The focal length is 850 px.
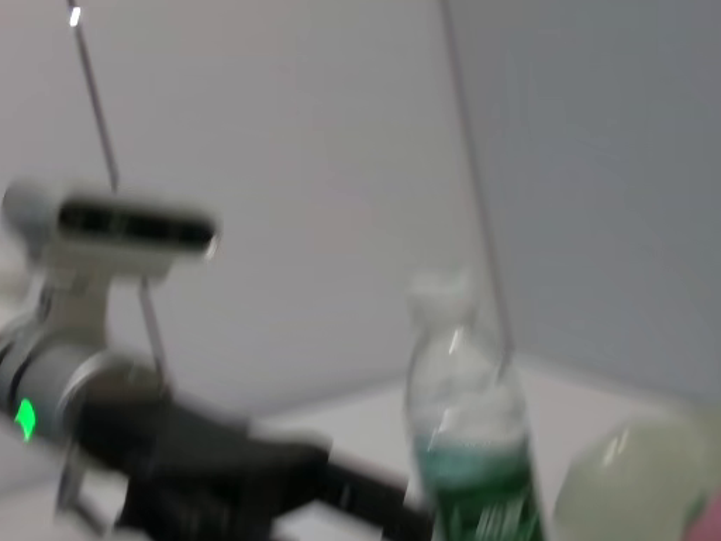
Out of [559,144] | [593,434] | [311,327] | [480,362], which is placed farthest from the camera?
[311,327]

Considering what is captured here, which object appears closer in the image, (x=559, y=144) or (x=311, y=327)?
(x=559, y=144)

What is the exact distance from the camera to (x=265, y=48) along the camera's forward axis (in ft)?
2.673

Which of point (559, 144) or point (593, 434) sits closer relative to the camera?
point (593, 434)

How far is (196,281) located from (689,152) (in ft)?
1.467

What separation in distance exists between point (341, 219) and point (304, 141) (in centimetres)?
8.3

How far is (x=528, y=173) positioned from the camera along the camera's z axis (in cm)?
79.4

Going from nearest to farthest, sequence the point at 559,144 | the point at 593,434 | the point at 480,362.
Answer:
the point at 480,362, the point at 593,434, the point at 559,144

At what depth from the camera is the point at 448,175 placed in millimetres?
871

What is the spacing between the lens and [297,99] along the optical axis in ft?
2.705

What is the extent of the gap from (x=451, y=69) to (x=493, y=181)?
0.122 metres

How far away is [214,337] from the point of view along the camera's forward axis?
0.819 meters

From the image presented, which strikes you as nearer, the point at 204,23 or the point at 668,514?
the point at 668,514

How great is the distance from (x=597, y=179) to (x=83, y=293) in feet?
1.515

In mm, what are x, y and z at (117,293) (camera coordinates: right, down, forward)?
(-225, 22, 795)

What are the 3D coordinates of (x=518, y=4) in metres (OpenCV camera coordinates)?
(0.138, -0.232, 0.749)

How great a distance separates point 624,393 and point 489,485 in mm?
360

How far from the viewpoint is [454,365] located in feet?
1.332

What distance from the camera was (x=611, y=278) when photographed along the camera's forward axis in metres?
0.719

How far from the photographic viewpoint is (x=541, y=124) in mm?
758

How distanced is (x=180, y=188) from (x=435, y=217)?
256mm

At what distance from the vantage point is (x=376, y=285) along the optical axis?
85.9 centimetres

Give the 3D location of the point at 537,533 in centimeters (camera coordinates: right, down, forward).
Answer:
(8.6, 12.8, 41.4)
